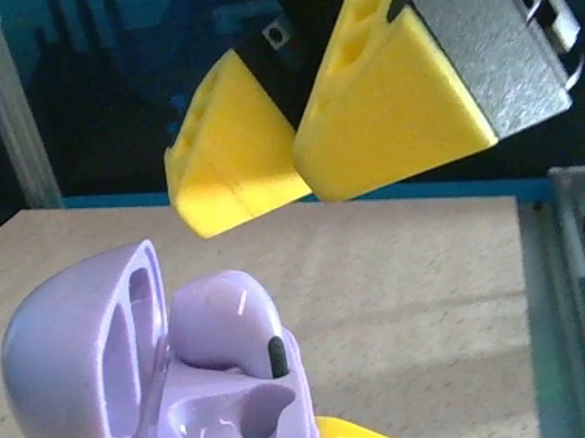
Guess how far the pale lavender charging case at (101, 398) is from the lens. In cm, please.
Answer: Roughly 6.1 cm
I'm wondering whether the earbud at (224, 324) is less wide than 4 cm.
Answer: Yes
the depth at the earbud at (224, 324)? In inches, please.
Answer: Roughly 3.4 in
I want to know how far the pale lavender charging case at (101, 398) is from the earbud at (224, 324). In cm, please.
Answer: Roughly 2.8 cm
